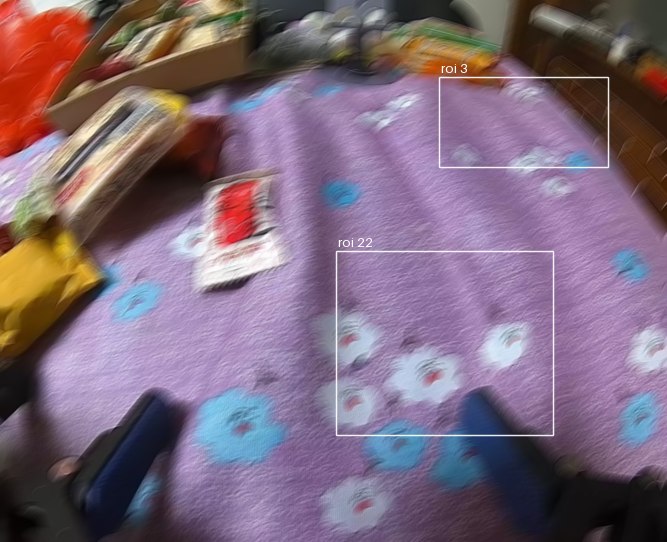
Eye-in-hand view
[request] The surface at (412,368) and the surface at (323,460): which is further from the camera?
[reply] The surface at (412,368) is further.
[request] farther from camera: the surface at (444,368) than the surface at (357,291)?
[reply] No.
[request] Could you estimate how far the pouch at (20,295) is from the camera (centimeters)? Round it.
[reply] About 10 cm.
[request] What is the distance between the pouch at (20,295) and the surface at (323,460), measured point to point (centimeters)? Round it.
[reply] Looks like 14 cm.
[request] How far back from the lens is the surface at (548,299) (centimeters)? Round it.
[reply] It's about 13 cm away.
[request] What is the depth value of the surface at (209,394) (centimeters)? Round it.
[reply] The camera is 10 cm from the surface at (209,394).
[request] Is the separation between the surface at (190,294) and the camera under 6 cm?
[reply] No.
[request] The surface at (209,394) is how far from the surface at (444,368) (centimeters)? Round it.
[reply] Just about 8 cm.
